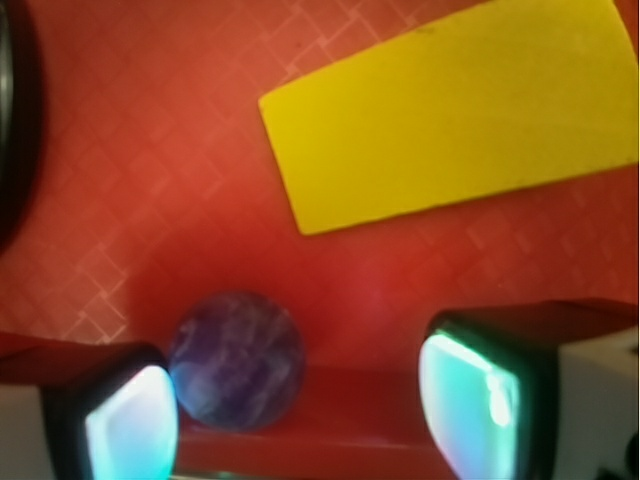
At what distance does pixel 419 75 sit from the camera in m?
0.061

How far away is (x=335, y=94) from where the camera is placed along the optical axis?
65mm

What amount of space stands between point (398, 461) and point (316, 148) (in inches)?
2.62

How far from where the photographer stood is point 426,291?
7.7 centimetres

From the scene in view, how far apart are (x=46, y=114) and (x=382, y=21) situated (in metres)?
0.077

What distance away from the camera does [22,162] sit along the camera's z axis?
0.068 meters

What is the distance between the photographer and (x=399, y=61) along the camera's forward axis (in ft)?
0.201

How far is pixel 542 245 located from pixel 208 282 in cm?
8.0

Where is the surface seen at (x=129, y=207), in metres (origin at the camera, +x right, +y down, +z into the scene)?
(-0.039, -0.008, 0.072)

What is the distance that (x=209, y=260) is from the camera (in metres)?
0.075

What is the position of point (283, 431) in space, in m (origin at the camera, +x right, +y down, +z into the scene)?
(-0.004, 0.038, 0.065)

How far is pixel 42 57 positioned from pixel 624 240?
14.7cm

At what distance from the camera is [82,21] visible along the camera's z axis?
2.59 inches

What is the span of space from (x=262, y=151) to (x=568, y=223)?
0.075 metres

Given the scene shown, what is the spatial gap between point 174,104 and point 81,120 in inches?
0.84

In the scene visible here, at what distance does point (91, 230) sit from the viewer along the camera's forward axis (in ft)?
0.239

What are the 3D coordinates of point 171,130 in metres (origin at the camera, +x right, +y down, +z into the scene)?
(-0.029, -0.025, 0.070)

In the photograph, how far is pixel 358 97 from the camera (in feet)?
0.211
